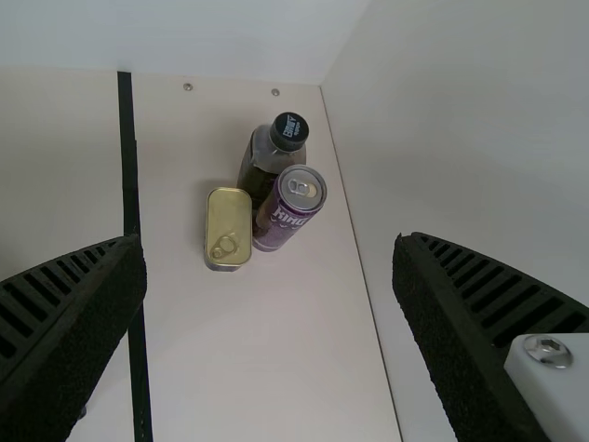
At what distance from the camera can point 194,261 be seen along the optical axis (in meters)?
0.47

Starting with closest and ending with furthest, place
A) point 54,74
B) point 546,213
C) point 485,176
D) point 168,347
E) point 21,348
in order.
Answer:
point 21,348, point 546,213, point 485,176, point 168,347, point 54,74

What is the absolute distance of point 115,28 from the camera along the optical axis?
46.3 centimetres

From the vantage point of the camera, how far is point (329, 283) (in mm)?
520

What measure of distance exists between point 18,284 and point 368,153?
1.598 feet

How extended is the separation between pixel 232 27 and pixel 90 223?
0.32 metres

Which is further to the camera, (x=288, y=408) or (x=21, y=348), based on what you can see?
(x=288, y=408)

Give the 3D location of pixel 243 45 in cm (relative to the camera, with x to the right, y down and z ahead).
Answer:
(-7.5, -25.6, 53.0)

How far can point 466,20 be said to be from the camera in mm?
353

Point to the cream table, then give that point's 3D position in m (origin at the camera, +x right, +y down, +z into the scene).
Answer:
[276,369], at (-0.022, 0.186, 0.455)

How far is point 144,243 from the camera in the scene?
0.46m

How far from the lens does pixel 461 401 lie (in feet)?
0.23

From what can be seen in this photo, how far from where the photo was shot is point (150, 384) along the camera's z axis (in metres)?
0.41

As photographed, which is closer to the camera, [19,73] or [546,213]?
[546,213]

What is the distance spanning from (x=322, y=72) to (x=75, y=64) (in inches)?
14.51

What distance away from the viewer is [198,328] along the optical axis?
1.456ft

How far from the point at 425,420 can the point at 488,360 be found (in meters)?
0.45

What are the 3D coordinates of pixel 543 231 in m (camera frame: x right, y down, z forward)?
(0.206, 0.008, 0.299)
